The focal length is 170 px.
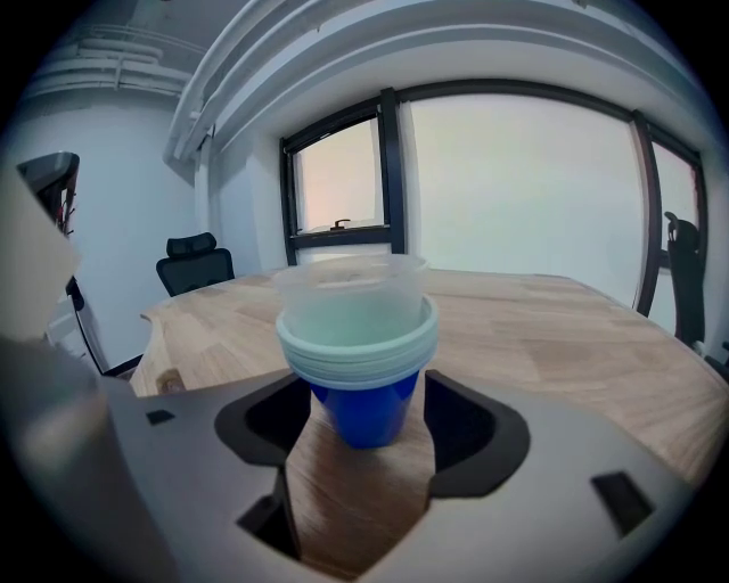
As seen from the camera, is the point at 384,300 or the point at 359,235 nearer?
the point at 384,300

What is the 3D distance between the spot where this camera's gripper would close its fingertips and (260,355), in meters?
0.146

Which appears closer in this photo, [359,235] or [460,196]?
[460,196]

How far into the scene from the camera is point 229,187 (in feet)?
3.798

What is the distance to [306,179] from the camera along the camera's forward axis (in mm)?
1179

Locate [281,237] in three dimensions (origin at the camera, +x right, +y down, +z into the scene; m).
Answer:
(-0.667, -0.372, 1.274)

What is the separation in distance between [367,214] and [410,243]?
1.094 ft

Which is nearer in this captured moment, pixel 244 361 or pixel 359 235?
pixel 244 361

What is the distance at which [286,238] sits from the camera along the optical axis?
4.262 ft

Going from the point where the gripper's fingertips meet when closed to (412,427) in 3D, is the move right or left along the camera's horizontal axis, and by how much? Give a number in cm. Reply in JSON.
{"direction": "right", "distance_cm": 4.1}

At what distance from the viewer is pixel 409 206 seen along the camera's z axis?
0.919 metres

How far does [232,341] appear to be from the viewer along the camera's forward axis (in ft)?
0.688

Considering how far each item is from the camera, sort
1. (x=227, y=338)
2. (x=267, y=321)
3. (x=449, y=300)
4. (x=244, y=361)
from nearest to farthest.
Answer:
(x=244, y=361) < (x=227, y=338) < (x=267, y=321) < (x=449, y=300)

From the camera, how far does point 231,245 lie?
1.313 metres

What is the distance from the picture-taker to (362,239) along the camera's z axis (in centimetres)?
105.3

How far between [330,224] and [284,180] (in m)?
0.570

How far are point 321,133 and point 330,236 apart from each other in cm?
75.5

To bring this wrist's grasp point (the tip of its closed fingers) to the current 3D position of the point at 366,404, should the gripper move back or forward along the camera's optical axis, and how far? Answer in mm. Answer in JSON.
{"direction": "back", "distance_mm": 48}

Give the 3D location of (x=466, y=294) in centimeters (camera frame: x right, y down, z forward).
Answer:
(21.8, 2.3, 33.6)

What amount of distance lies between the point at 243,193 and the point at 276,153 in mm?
417

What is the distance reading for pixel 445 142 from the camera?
728 millimetres

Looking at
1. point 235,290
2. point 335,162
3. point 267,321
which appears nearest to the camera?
point 267,321

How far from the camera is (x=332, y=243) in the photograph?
1170mm

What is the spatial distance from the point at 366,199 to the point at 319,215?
0.399 metres

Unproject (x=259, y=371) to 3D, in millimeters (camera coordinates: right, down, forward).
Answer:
(-113, 95, 155)

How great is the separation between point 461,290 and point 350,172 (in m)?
1.047

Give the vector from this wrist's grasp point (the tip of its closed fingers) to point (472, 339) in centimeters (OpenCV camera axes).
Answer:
(14.0, 1.7, 8.0)
